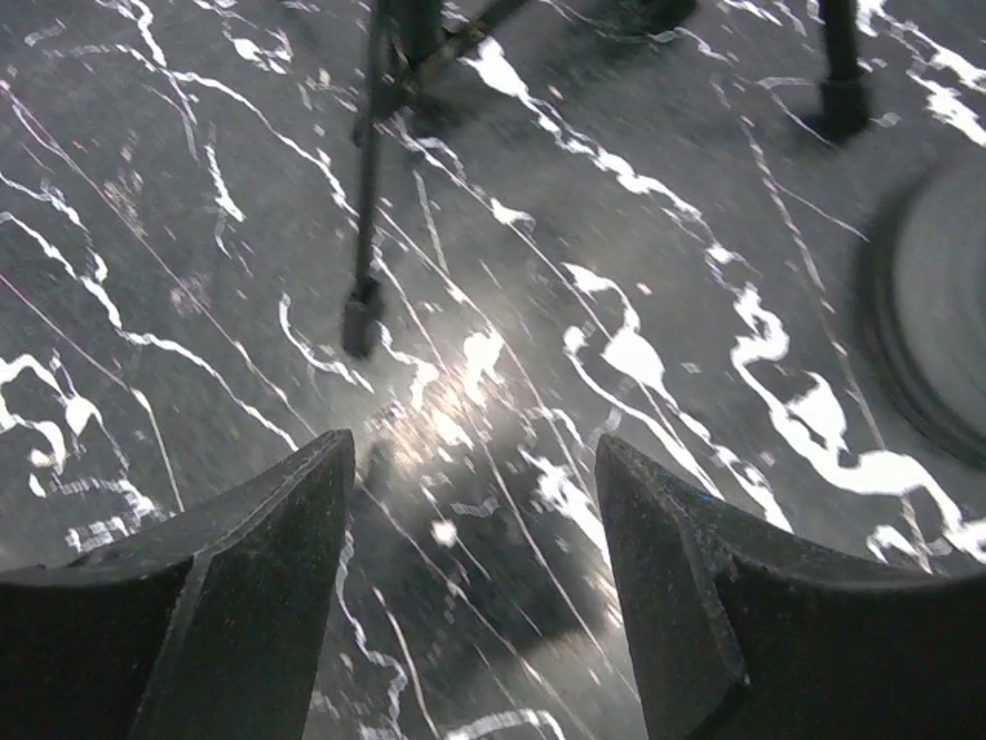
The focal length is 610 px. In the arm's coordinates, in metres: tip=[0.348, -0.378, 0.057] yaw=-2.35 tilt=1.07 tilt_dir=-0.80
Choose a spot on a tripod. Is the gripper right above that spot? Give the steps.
Tripod: pixel (412, 47)
Where the gripper would land: (470, 457)
Error right in the picture ~ -0.018 m
Error up in the picture ~ 0.116 m
Picture right, in the arm's axes = (cos(yaw), sin(yaw)) = (cos(-2.35), sin(-2.35)) = (-0.703, -0.711)
Picture up, in the arm's axes = (-sin(yaw), cos(yaw)) = (0.711, -0.703)
Move = error right * picture right + error up * picture up = -0.018 * (-0.703, -0.711) + 0.116 * (0.711, -0.703) = (0.095, -0.069) m
Goal = tip + move = (0.348, -0.378) + (0.095, -0.069) = (0.443, -0.447) m
Length of the move = sqrt(0.095**2 + (-0.069)**2) = 0.117 m
Lined up (within 0.02 m)? 0.117 >= 0.02, so no
